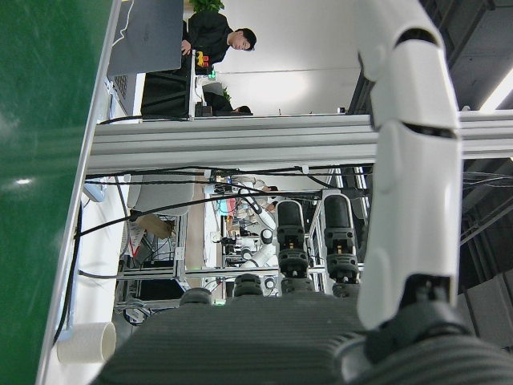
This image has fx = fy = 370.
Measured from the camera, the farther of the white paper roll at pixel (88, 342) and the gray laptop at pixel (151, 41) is the gray laptop.
